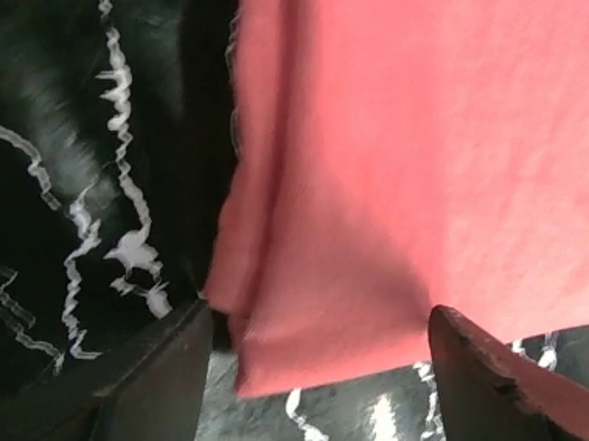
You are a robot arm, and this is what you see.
From the camera's viewpoint, the farther of pixel (215, 109) and pixel (426, 314) is pixel (426, 314).
In this photo, of pixel (320, 325) and pixel (316, 89), the one closer to the camera is pixel (316, 89).
Pixel (10, 92) lies at roughly 12.1 centimeters from the camera.
Pixel (320, 325) and pixel (55, 238) sit about 6.4 centimeters from each other.
The distance of pixel (316, 89) from pixel (215, 109) is about 2.8 centimeters.
The camera sees pixel (223, 221) at a depth of 13.6 centimeters.
